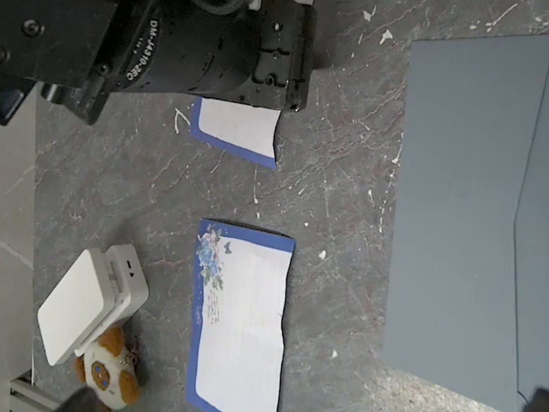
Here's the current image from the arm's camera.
[INFO] the envelope @ (509, 219) ↔ pixel (107, 374) distance (meters): 0.44
[INFO] the envelope @ (509, 219) or pixel (244, 114) farther away: pixel (244, 114)
[INFO] pixel (87, 30) depth estimate (meters): 0.17
[INFO] range to pixel (452, 175) (meters): 0.30
[INFO] nearest to cam (pixel (107, 374)|pixel (352, 31)): pixel (352, 31)
[INFO] depth at pixel (393, 66) (meters): 0.33
[INFO] depth at pixel (263, 376) (meters): 0.42
[INFO] est. distance pixel (87, 30) to pixel (244, 114) (meters): 0.27
